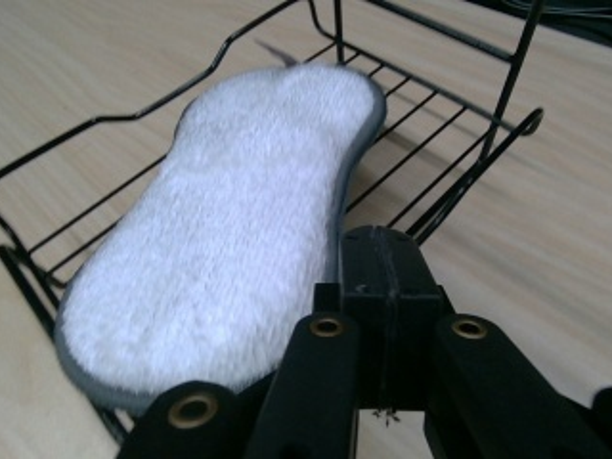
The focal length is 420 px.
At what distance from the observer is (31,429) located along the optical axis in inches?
6.91

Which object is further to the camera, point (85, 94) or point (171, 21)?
point (171, 21)

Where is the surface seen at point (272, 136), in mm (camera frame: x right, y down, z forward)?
(-13, -36, 164)

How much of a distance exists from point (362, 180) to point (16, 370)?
7.24 inches

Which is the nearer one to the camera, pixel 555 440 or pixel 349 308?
pixel 555 440

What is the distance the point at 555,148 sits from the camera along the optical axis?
21.7 centimetres

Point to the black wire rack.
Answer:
(50, 192)

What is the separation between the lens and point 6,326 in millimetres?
203

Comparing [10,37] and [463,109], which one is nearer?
[463,109]

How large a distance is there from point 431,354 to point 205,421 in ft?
0.126

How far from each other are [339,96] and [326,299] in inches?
4.40

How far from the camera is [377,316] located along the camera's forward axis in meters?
0.076

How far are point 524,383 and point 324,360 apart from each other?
0.028 meters

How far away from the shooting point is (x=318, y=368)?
0.060 metres

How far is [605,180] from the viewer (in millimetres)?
202

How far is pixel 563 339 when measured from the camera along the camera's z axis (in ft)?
0.534

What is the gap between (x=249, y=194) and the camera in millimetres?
150

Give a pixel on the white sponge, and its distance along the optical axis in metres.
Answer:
[234,238], 0.138 metres

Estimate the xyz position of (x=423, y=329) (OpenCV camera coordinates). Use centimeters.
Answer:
(2.2, 1.8, 7.5)
